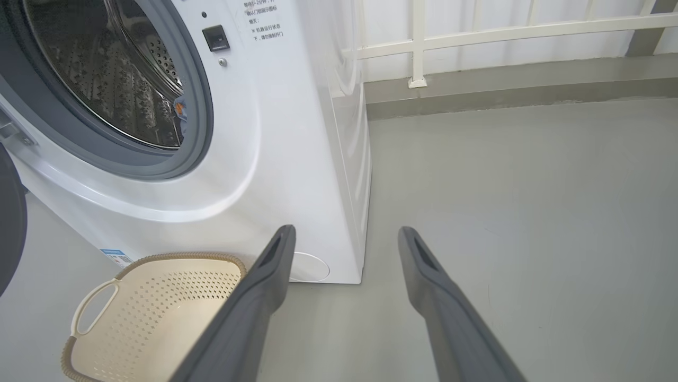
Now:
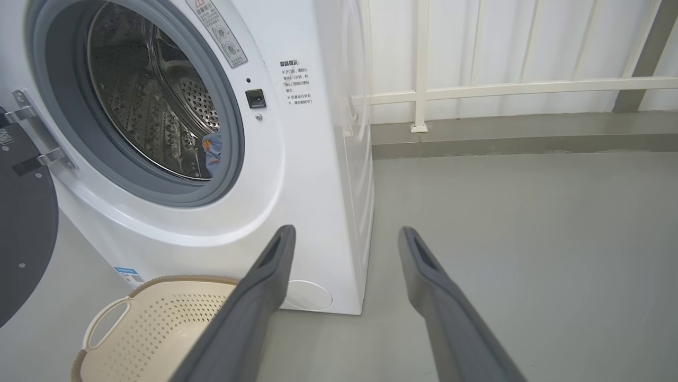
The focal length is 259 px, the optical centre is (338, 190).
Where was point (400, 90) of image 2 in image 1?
[395, 40]
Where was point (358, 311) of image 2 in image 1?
[357, 280]
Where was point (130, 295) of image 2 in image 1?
[117, 277]
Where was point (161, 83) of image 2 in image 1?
[126, 44]
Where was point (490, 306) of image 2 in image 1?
[497, 267]
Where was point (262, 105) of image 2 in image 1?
[225, 46]
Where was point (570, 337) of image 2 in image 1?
[583, 296]
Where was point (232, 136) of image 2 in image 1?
[196, 91]
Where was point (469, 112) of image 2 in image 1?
[472, 62]
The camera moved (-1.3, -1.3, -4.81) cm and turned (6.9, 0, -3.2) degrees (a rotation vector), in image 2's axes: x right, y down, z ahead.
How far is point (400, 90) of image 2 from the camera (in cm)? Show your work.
In image 1: (395, 40)
Lens distortion: small
Corrected for the turn = (395, 40) rotated by (-6.9, 0, 3.2) degrees = (399, 82)
Disparity in y = 82 − 90 = -8 px, too small to triangulate
Estimated depth ≈ 105.4 cm
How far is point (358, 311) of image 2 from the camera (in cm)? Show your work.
In image 1: (357, 280)
Lens distortion: small
Corrected for the turn = (357, 280) rotated by (-6.9, 0, 3.2) degrees = (352, 318)
Disparity in y = 318 − 311 = 7 px, too small to triangulate
Estimated depth ≈ 50.5 cm
